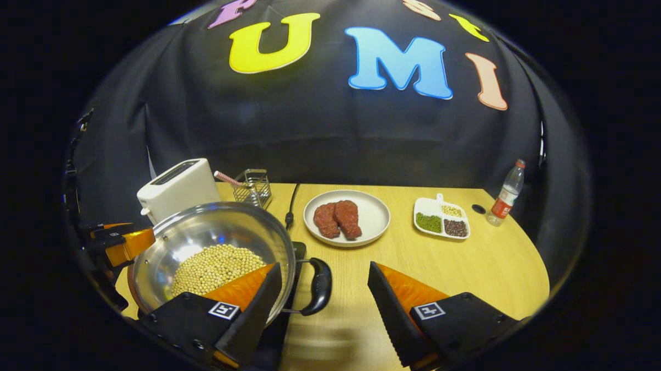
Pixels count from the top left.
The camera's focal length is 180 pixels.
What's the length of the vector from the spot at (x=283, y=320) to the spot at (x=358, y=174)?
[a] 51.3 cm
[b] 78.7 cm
a
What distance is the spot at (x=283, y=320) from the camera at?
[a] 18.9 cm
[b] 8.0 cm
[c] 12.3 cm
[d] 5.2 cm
a
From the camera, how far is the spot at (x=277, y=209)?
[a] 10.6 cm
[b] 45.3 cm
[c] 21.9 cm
b
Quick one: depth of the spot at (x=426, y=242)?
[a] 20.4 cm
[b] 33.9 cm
b
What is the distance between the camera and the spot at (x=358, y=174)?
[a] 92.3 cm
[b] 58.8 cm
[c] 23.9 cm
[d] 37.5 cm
b
